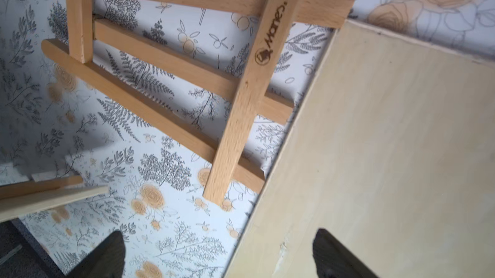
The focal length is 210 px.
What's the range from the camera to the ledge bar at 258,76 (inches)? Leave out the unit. 6.1
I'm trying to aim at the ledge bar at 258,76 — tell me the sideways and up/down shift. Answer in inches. right: 1.1 / up: 1.9
